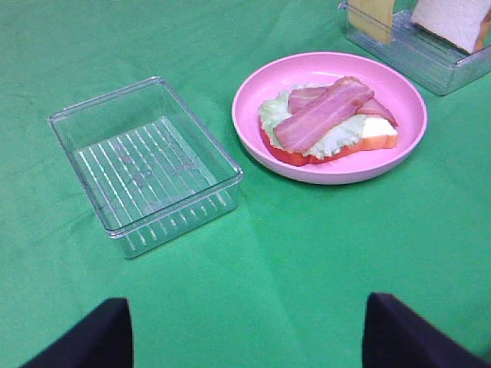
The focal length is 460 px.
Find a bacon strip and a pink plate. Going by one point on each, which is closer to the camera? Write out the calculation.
Bacon strip: pixel (302, 129), depth ≈ 48.7 cm
Pink plate: pixel (321, 68), depth ≈ 58.2 cm
Comparison: 48.7 < 58.2
Closer to the camera: bacon strip
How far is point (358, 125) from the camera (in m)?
0.500
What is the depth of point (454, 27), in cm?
61.6
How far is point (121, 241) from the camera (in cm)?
41.8
